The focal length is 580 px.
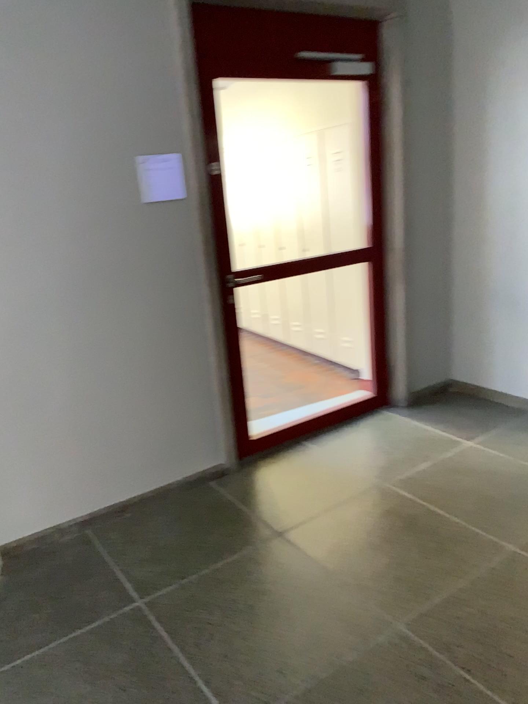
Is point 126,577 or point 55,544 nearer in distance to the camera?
point 126,577

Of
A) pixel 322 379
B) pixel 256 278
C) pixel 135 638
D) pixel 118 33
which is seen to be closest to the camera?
pixel 135 638

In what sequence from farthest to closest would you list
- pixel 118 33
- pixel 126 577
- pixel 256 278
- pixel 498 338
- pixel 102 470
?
1. pixel 498 338
2. pixel 256 278
3. pixel 102 470
4. pixel 118 33
5. pixel 126 577

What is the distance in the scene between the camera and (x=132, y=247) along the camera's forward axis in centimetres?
275

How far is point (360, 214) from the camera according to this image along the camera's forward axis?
3.77 meters

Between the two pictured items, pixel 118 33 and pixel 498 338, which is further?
pixel 498 338

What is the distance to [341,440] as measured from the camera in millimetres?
3541

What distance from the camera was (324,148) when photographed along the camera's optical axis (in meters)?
4.37

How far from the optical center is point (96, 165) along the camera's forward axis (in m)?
2.59

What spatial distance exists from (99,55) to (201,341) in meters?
1.39

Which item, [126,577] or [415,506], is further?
[415,506]

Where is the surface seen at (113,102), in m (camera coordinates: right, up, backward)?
(-0.67, 1.08, -2.59)

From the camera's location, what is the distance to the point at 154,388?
294 centimetres

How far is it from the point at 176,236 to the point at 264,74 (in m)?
0.95

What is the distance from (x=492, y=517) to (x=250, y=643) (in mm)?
1246

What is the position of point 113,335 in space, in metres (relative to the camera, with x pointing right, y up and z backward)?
(-0.71, 0.04, -2.77)

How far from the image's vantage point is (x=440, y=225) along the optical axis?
384cm

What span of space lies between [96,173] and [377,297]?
2047mm

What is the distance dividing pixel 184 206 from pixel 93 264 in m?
0.53

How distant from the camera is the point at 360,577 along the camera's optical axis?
2303mm

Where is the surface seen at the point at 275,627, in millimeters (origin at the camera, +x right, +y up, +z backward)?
(44, -1017, -2100)

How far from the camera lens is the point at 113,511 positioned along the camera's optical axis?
2.88 m

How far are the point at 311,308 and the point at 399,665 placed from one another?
3.33 metres
